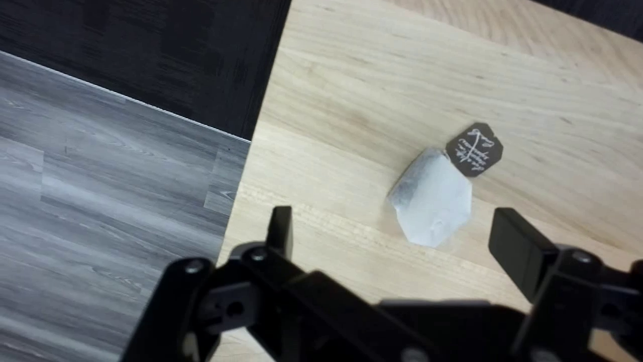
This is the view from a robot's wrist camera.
* **measured depth of the white teabag (inches):** 8
* **true distance the white teabag at (429, 195) to the dark paper tag at (474, 150) (inches):** 2
* **the dark paper tag depth (inches):** 9
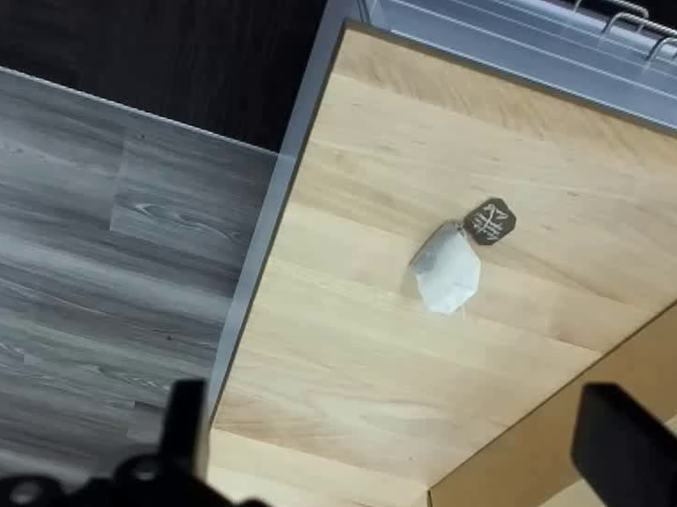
* **measured depth of the white teabag (inches):** 17
* **true distance the white teabag at (445, 266) to the small dark tag at (491, 219) (inches):** 2
* **the small dark tag depth (inches):** 17
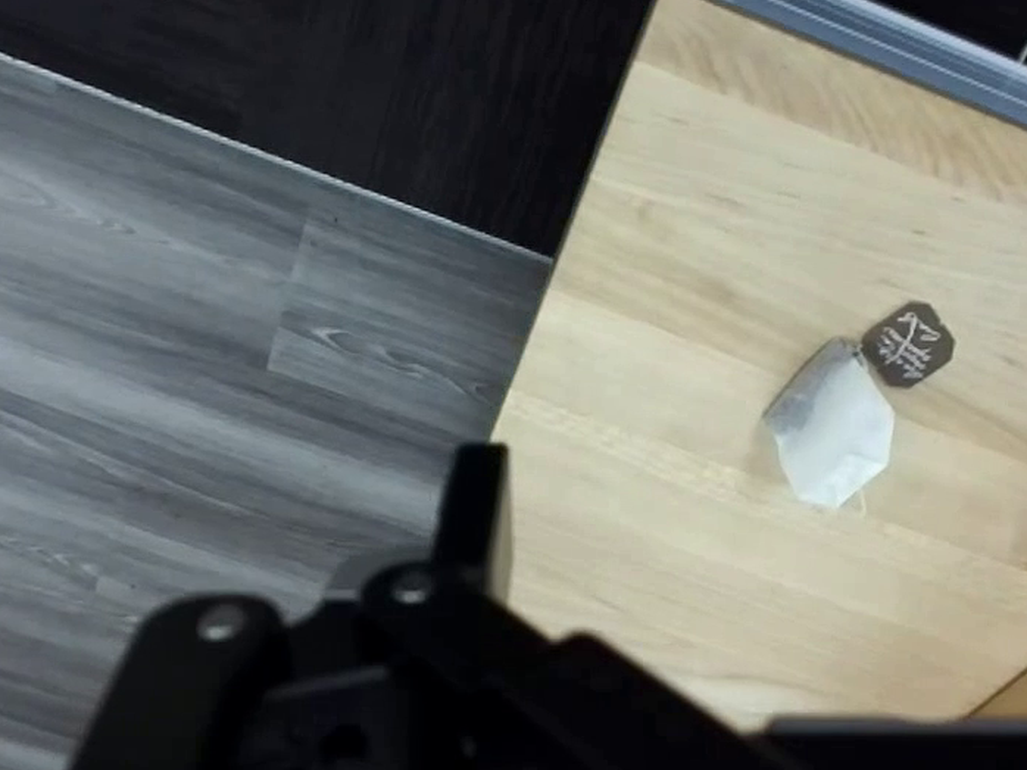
* **measured depth of the white teabag (inches):** 14
* **true distance the dark paper tag at (907, 343) to the white teabag at (827, 417) (inches):** 2
* **the dark paper tag depth (inches):** 15
